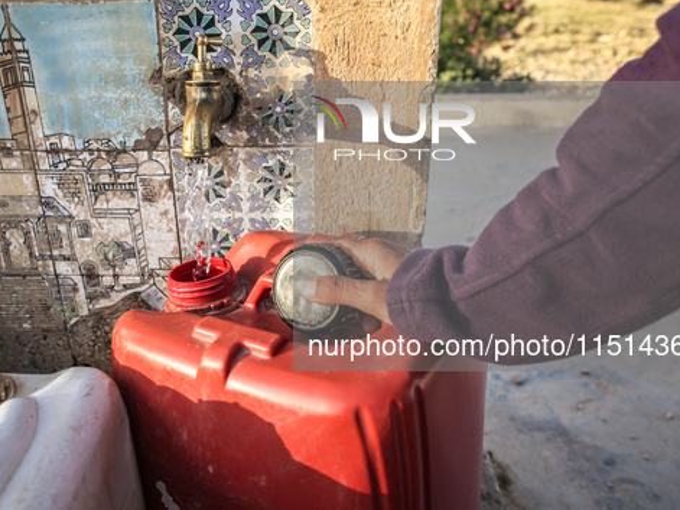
Query: What would the faucet spout measure tip to tip? Measure in mm. Reply in plain English.
Result: Best guess, 125 millimeters.
